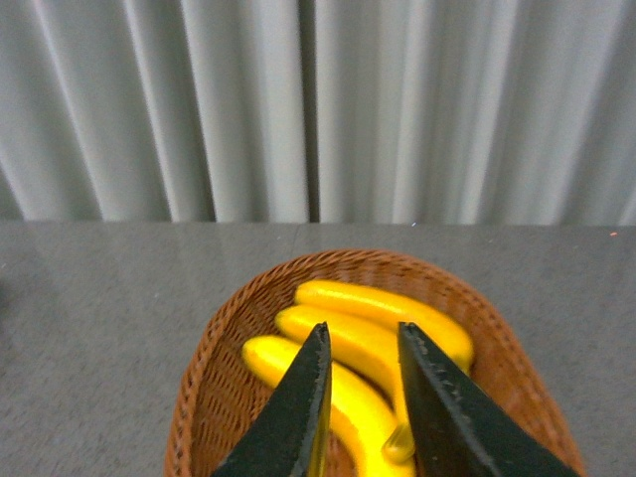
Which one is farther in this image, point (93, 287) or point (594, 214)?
point (594, 214)

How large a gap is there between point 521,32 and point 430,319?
39.2 cm

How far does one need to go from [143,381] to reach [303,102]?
41.5 centimetres

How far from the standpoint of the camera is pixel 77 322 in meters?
0.44

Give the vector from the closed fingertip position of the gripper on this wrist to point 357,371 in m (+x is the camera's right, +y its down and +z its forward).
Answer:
(0.026, 0.089, 0.245)

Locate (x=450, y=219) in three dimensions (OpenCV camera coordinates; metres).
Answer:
(0.220, -0.040, 0.658)

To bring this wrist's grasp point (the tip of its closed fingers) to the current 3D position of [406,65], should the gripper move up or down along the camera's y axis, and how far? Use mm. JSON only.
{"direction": "up", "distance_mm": 259}

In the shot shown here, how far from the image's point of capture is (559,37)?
509 millimetres

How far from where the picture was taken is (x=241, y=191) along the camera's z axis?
647 mm

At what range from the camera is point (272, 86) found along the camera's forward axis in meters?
0.55

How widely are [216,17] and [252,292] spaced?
0.37 m

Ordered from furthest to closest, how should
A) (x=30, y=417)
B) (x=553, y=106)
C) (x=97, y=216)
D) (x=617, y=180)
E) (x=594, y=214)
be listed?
(x=97, y=216)
(x=594, y=214)
(x=617, y=180)
(x=553, y=106)
(x=30, y=417)

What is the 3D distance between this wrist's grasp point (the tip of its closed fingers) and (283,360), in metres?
0.24

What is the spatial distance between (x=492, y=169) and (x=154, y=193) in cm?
54.9

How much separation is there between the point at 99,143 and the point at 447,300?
54.6 cm

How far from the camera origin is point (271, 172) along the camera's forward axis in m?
0.63

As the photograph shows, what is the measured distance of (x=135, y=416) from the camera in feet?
1.10

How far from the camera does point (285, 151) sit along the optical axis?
0.60 metres

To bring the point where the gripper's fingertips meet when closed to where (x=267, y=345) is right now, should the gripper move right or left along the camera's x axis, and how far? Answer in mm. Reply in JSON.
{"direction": "left", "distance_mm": 51}

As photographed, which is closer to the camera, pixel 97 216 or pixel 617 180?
pixel 617 180

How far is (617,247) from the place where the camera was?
0.57 m

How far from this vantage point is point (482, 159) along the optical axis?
58.2 cm

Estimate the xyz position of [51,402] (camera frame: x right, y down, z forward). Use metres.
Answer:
(-0.238, 0.143, 0.349)

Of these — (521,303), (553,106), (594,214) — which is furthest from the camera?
(594,214)

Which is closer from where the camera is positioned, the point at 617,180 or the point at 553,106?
the point at 553,106

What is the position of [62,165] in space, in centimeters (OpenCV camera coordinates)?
(-42.1, -12.8, 64.5)

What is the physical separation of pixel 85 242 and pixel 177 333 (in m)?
0.28
